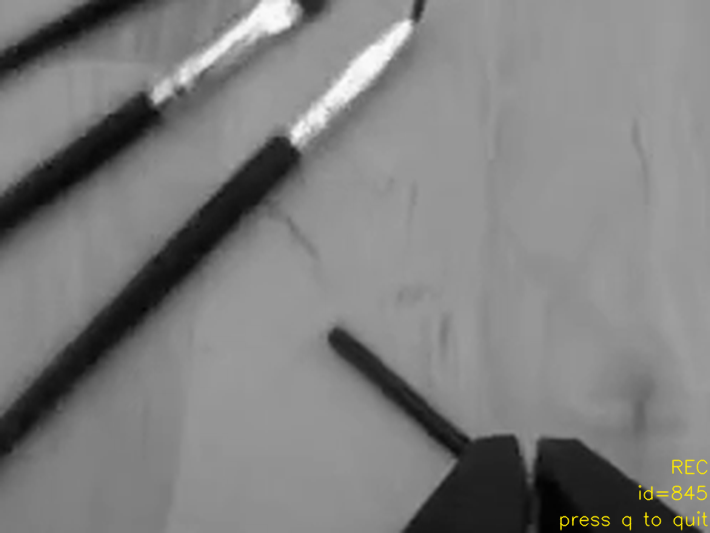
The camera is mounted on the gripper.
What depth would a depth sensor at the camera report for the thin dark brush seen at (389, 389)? 0.15m
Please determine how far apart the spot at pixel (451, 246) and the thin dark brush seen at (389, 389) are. 0.03m
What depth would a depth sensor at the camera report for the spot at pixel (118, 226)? 0.16m
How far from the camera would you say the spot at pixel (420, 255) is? 0.15m
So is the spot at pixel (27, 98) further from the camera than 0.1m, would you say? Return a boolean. True
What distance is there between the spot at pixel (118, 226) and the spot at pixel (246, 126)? 0.03m
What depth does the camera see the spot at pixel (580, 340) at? 0.15m
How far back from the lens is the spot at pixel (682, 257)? 0.15m
